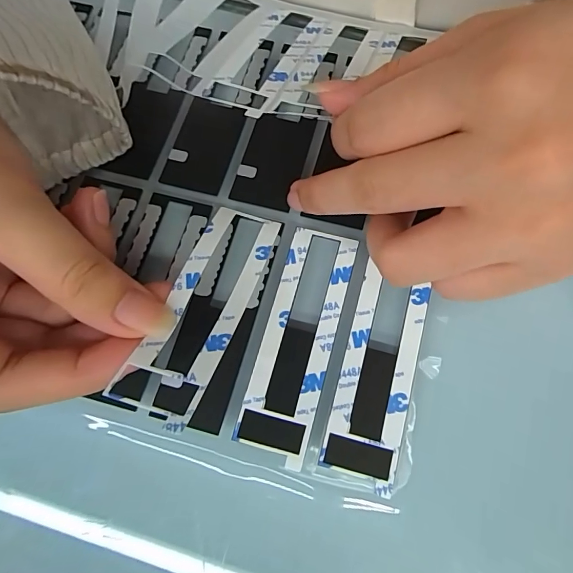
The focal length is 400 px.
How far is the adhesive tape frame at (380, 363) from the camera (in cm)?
15.3
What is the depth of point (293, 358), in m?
0.155
